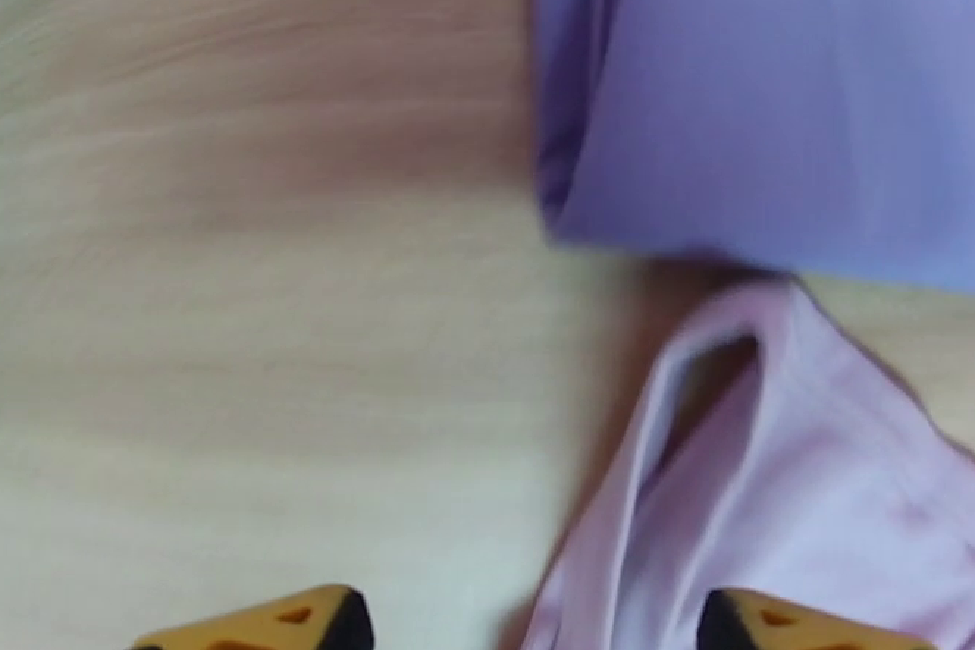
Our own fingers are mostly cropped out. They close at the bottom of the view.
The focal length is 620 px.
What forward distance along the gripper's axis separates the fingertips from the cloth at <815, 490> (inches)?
Estimated 3.0in.
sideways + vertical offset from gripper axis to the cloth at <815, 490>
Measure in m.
It's 0.093m to the right and 0.050m down.
